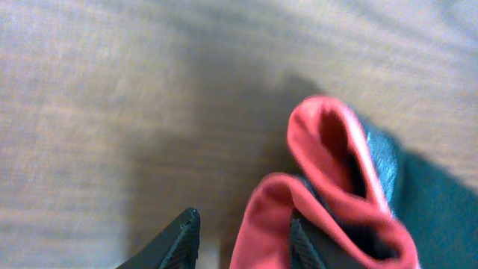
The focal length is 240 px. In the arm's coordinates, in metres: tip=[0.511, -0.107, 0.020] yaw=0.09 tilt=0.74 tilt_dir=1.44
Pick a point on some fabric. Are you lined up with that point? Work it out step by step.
Fabric: at (326, 135)
Going straight down, the gripper lands at: (227, 216)
Gap right in the picture ≈ 0.046 m
Gap up in the picture ≈ 0.039 m
Picture right, in the arm's axes = (cos(yaw), sin(yaw)) = (cos(0.09), sin(0.09)) = (0.996, 0.090)
Picture up, in the arm's axes = (-sin(yaw), cos(yaw)) = (-0.090, 0.996)
Move = gap right × picture right + gap up × picture up = 0.046 × (0.996, 0.090) + 0.039 × (-0.090, 0.996) = (0.042, 0.043) m
Goal = tip + move = (0.511, -0.107) + (0.042, 0.043) = (0.553, -0.064) m
Length of the move = √(0.042² + 0.043²) = 0.060 m
Lined up (within 0.02 m)? 0.060 ≥ 0.02, so no
